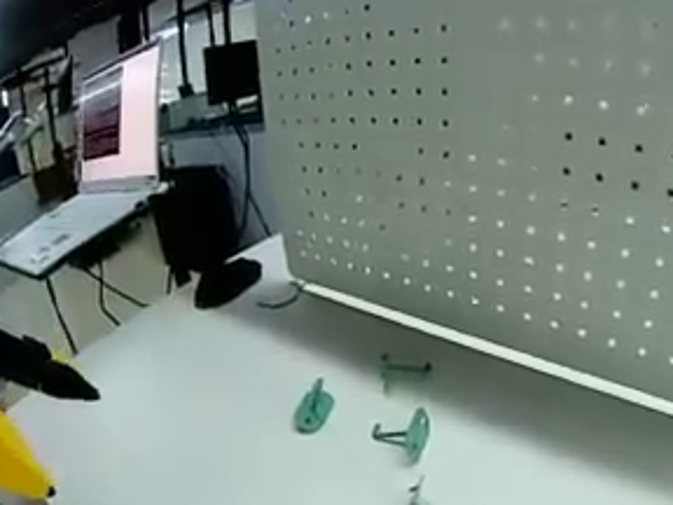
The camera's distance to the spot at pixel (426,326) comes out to 0.48 m.
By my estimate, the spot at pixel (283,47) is 0.49 m from the camera.
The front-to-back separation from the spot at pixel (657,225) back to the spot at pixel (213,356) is 0.23 m.
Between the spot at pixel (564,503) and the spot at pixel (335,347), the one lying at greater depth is the spot at pixel (335,347).
